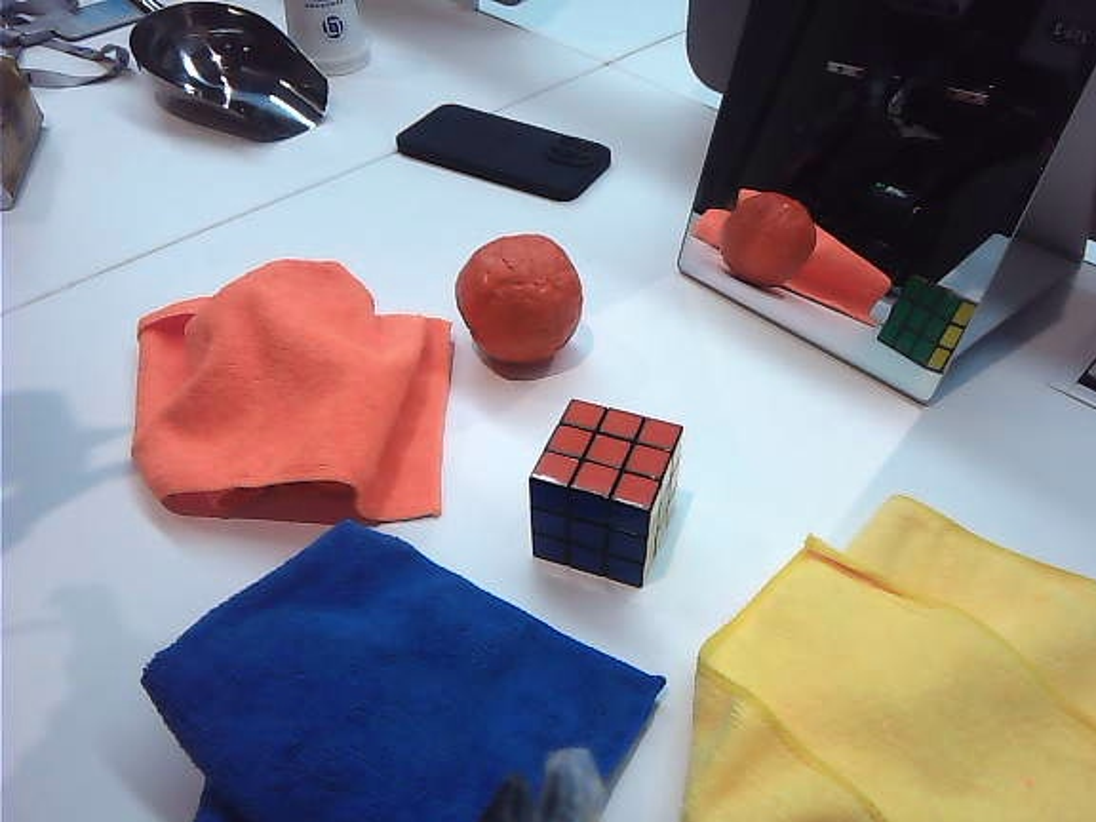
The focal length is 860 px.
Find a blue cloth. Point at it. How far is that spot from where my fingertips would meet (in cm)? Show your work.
Where the fingertips would meet: at (539, 790), depth ≈ 9.6 cm
Blue cloth: at (381, 704), depth ≈ 33.7 cm
Forward = object depth - fingertip depth = 33.7 - 9.6 = 24.1 cm
Right of the fingertips ≈ -8.4 cm
Down from the fingertips ≈ 6.0 cm
Total distance = sqrt(forward^2 + right^2 + down^2) = sqrt(24.1^2 + (-8.4)^2 + 6.0^2) = 26.2 cm
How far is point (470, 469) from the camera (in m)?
0.463
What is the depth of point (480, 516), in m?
0.440
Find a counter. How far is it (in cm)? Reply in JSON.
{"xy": [800, 438], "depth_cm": 48.8}
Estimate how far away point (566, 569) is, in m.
0.419
